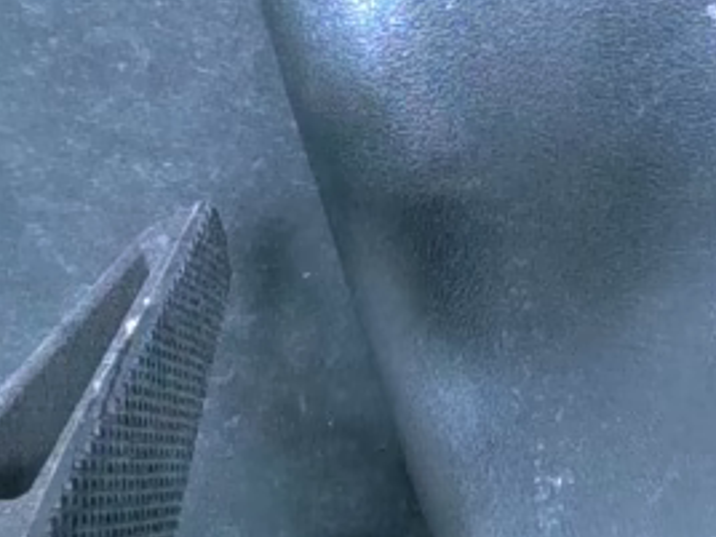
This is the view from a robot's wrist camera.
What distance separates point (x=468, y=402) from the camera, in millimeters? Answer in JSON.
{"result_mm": 127}
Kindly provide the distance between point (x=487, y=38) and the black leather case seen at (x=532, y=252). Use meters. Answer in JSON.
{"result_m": 0.030}
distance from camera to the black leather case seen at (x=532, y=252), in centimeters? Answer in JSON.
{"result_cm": 11.9}
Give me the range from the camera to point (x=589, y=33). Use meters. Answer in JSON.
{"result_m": 0.108}
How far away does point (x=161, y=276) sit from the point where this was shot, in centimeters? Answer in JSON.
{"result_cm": 11.0}
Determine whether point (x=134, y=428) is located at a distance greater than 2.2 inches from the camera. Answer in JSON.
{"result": true}
